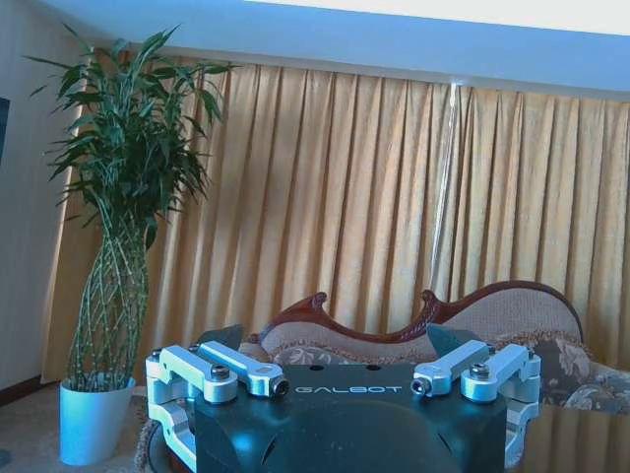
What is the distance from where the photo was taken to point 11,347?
232.0 cm

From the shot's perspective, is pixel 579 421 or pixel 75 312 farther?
pixel 75 312

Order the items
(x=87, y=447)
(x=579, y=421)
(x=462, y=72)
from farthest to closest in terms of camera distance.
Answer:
1. (x=462, y=72)
2. (x=87, y=447)
3. (x=579, y=421)

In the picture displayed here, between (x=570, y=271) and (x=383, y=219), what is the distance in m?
1.29

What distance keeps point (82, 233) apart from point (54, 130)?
672 mm

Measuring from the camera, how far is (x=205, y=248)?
102.48 inches

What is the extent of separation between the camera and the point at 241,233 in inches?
103.30

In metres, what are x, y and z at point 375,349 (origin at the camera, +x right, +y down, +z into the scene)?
(0.293, 0.536, 1.930)

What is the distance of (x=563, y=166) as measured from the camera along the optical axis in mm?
2603

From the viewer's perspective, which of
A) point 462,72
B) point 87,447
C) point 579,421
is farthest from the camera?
point 462,72

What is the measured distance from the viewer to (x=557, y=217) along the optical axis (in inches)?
101.62

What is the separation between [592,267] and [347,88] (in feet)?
6.66

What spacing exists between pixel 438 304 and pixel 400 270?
21.52 inches

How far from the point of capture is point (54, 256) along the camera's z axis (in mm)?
2572

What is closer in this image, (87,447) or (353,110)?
(87,447)

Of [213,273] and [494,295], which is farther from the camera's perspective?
[213,273]

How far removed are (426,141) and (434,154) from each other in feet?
0.33

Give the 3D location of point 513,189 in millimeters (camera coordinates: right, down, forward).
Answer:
(1329, -352, 2606)

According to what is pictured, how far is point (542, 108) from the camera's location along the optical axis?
263.7 centimetres

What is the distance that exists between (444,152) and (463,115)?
0.966ft

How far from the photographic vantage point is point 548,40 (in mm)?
1904

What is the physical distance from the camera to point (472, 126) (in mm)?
2631

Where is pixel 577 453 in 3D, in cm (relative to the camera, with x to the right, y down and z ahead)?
(40.8, 33.1, 60.2)
